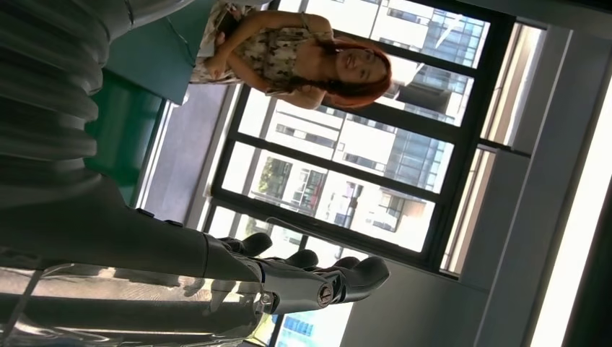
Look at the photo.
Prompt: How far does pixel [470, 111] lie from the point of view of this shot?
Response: 114.5in

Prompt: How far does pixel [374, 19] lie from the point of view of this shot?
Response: 119.7in

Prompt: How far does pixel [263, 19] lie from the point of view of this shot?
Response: 44.6in

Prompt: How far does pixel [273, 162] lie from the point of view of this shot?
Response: 120.7in

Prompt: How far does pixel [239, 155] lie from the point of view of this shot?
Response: 121.3in

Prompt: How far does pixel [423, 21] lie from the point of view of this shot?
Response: 117.8in

